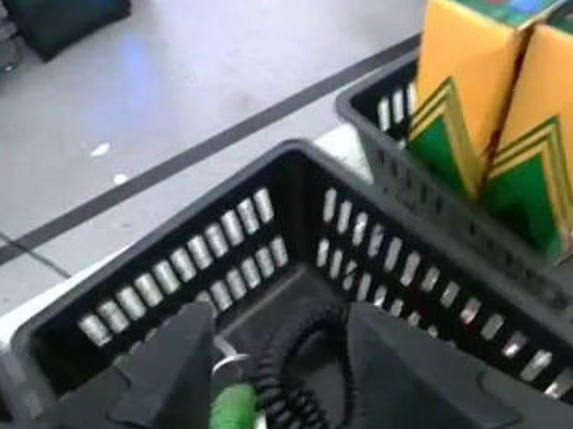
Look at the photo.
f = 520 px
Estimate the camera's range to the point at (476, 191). Close to 0.17 metres.
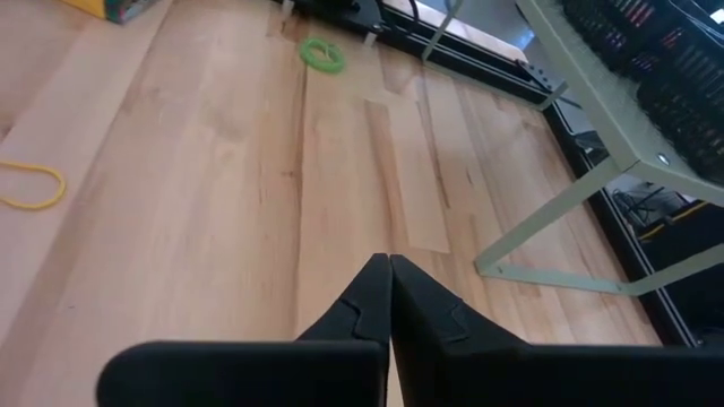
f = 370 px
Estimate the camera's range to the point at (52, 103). Close to 0.24 metres.
